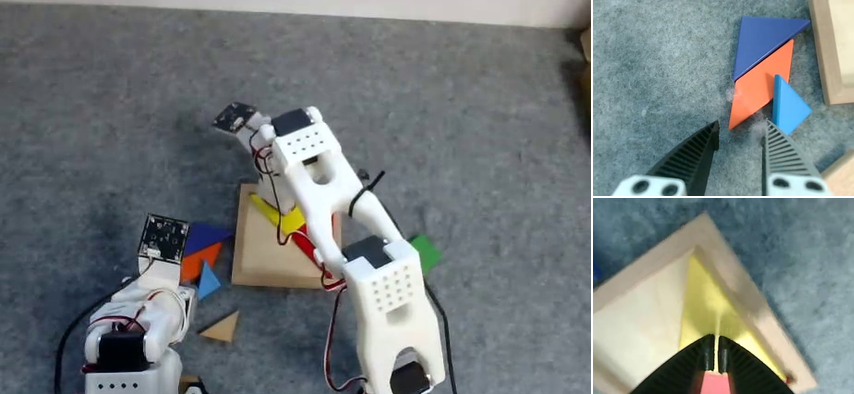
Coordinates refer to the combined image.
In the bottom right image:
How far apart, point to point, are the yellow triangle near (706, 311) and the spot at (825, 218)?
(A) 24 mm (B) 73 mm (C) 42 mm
B
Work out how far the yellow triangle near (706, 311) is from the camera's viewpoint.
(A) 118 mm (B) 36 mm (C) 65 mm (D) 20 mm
A
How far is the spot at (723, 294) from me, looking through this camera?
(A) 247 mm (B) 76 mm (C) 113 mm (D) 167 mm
C
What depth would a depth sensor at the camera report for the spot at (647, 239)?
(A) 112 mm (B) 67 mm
A
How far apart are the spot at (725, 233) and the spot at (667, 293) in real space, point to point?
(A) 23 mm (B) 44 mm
B
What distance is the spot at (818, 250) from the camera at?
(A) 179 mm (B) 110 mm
B
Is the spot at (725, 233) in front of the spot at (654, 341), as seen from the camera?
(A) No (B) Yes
B
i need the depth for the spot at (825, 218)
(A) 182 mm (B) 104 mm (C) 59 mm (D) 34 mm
B
